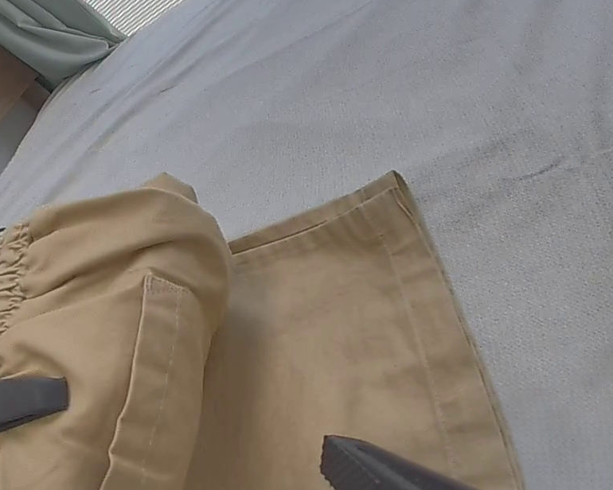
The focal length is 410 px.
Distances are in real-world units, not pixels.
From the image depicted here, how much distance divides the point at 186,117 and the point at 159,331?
411 mm

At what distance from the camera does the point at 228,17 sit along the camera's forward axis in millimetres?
681

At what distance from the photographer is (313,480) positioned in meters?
0.188

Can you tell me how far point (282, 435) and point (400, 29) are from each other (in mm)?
358

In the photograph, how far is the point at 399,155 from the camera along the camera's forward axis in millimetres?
289

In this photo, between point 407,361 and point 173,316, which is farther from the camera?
point 407,361

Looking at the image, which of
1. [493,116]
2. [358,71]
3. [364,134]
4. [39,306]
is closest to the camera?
[39,306]

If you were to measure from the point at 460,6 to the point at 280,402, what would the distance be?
360 mm

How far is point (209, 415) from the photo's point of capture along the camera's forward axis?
0.230 metres

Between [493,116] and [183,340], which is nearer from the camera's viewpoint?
[183,340]

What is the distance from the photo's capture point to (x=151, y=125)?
53.4cm

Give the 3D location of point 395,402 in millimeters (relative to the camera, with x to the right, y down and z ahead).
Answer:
(45, 72, 198)

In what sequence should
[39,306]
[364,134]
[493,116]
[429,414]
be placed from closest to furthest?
1. [39,306]
2. [429,414]
3. [493,116]
4. [364,134]

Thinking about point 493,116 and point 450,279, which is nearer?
point 450,279

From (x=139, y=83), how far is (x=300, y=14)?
343 mm

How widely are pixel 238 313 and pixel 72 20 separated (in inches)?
47.94

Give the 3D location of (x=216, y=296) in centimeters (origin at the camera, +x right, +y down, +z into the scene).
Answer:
(-3.8, 2.3, 17.8)

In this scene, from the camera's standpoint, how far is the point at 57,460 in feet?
0.359

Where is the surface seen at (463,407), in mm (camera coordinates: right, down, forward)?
(72, 69, 183)

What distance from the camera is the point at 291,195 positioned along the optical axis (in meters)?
0.317

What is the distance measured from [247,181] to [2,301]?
0.239 m

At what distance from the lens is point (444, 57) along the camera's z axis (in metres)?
0.329

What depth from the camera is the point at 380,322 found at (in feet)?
0.742
